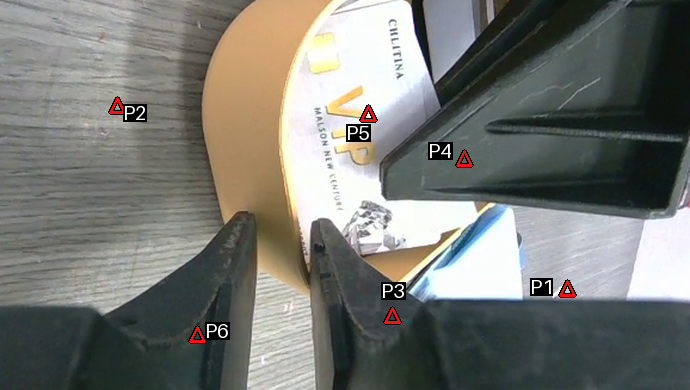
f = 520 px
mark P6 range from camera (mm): 62
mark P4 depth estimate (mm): 154
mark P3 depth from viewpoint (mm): 79
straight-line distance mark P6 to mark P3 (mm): 30
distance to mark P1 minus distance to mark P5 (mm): 326
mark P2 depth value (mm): 133
